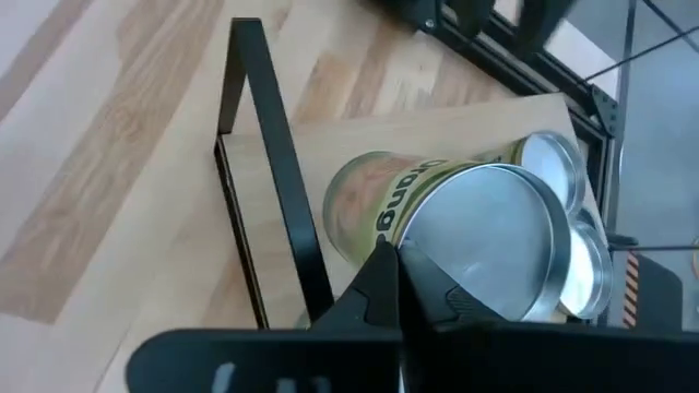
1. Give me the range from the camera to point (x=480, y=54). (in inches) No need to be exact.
17 in.
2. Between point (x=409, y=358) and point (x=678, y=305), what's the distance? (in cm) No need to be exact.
277 cm.
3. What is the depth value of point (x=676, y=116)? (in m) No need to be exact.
2.45 m.
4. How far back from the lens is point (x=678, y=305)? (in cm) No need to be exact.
204 cm.
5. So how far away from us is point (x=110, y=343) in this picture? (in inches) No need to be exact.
10 in.
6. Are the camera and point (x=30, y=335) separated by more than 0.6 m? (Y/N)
N.
